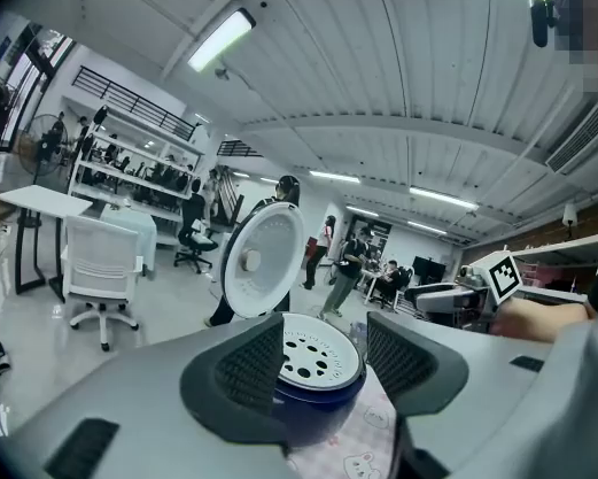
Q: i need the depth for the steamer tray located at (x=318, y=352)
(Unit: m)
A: 0.361 meters from the camera.
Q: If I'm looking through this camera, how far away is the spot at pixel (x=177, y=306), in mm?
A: Looks like 1620 millimeters.
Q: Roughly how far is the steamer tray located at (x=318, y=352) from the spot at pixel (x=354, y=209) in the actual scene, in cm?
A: My estimate is 447.2 centimeters.
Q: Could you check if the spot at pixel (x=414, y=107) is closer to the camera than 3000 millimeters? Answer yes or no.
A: yes
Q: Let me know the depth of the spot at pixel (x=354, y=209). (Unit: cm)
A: 446.1 centimeters or so.
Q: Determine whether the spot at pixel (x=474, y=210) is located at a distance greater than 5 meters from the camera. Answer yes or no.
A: no
